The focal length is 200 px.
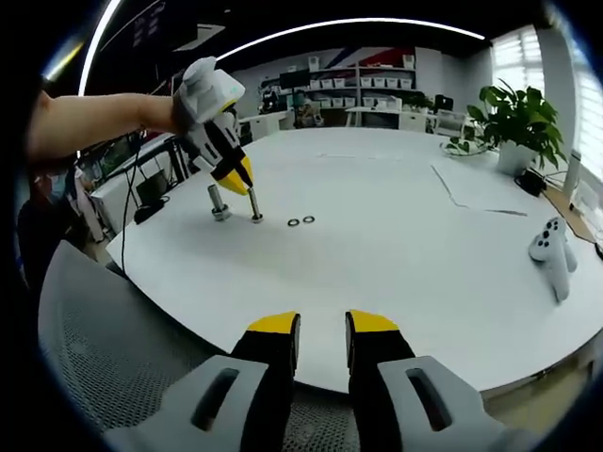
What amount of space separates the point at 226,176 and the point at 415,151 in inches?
25.29

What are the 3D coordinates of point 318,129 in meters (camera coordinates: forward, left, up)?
(1.104, -0.037, 0.583)

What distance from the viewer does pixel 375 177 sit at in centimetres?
43.9

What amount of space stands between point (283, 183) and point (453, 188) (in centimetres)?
40.4

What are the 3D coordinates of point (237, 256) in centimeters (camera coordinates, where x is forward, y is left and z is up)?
(26.9, 10.7, -4.4)

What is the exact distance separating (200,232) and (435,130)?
3.271m

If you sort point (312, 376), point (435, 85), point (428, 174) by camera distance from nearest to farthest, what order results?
1. point (312, 376)
2. point (428, 174)
3. point (435, 85)

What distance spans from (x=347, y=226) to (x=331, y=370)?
0.681ft

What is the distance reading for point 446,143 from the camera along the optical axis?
0.562 m

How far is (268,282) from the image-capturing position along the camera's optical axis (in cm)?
22.7

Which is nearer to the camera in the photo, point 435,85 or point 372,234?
point 372,234

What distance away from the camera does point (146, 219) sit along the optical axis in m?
0.420

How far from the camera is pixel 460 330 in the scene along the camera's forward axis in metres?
0.138

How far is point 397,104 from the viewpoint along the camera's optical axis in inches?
101.88

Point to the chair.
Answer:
(104, 348)

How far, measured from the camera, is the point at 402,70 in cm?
340.2

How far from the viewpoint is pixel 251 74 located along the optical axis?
4645mm

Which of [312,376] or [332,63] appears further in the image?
[332,63]
